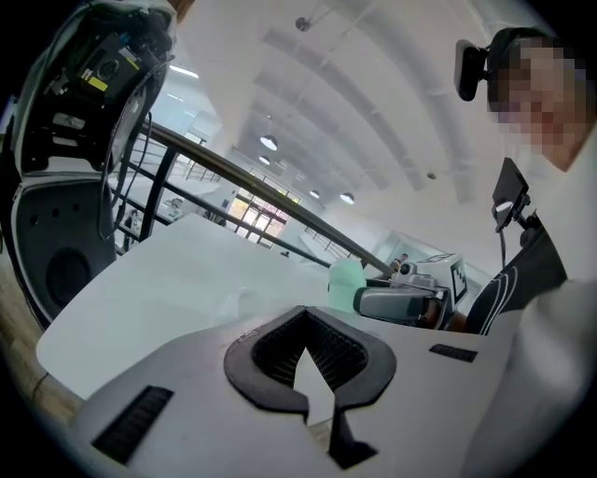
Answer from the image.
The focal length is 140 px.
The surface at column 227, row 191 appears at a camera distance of 20ft.
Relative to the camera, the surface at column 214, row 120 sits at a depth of 12ft.
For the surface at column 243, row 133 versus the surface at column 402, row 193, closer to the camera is the surface at column 402, row 193.
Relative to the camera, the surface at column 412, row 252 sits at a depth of 15ft.
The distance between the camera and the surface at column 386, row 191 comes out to 16ft.
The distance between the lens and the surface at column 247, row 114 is 13ft.
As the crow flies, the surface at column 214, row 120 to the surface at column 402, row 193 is 24ft.
